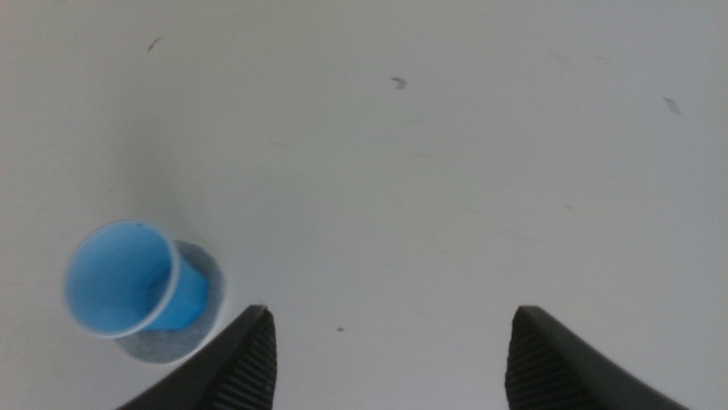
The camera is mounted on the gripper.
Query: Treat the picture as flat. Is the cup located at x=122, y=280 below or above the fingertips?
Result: above
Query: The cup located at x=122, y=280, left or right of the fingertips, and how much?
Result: left: 17.3 cm
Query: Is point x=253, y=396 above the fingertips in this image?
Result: no
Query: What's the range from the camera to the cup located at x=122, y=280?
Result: about 35.4 cm
